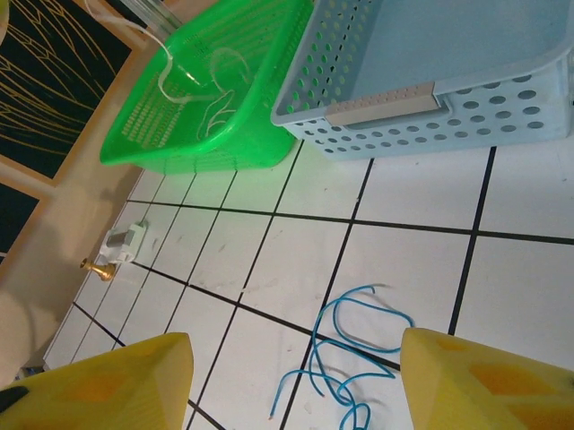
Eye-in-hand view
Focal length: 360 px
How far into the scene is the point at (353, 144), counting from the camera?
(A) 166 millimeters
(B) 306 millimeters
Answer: B
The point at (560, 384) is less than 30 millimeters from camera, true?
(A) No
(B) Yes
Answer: A
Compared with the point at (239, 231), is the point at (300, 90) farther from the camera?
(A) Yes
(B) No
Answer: B
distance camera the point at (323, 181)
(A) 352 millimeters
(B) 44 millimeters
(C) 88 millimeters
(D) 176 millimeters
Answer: A
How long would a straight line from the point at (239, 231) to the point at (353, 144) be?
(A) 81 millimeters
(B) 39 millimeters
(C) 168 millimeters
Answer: C
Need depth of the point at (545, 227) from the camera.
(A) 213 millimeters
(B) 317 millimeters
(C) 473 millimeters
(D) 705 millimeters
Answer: A
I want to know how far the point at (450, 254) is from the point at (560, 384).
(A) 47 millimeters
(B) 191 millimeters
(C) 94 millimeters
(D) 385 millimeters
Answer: B
